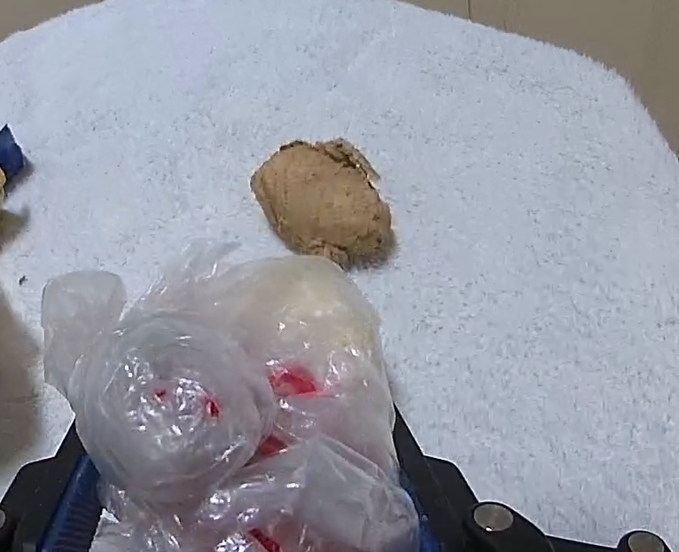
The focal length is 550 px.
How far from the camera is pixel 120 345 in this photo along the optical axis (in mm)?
98

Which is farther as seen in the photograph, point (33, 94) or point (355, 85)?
point (33, 94)

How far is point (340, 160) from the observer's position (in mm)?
151

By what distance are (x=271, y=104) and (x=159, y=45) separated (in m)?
0.085

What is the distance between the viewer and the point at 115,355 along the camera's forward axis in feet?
0.318

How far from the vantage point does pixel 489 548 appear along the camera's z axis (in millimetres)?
75

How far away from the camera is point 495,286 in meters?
0.137

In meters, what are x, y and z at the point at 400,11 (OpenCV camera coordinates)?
(0.030, -0.111, 0.214)

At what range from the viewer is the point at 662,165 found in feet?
0.450

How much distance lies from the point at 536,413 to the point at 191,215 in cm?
11.9

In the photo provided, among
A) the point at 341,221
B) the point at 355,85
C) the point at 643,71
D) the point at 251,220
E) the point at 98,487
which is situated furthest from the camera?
the point at 643,71

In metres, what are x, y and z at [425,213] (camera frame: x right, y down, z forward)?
(0.025, -0.018, 0.154)

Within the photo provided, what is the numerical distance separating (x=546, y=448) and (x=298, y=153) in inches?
3.92

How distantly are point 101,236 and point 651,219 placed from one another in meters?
0.172

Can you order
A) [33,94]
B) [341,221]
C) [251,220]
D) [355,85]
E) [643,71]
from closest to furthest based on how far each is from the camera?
[341,221] → [251,220] → [355,85] → [33,94] → [643,71]

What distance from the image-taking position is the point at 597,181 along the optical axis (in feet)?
0.468

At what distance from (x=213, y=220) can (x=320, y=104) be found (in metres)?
0.059

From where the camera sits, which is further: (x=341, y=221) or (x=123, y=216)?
(x=123, y=216)

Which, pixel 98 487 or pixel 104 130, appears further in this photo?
pixel 104 130

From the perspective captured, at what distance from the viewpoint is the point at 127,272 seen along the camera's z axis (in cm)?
16.2

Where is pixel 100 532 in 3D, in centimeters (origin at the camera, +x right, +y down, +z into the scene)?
(-4.4, 5.0, 8.9)

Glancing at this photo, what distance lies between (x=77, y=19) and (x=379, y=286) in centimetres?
25.5

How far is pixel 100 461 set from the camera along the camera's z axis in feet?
0.295
